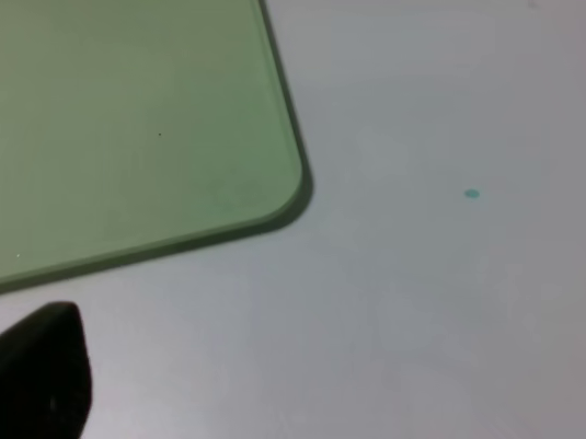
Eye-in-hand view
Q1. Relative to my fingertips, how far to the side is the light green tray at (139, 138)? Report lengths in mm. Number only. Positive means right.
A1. -131

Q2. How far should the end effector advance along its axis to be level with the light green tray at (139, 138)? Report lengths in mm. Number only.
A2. 315

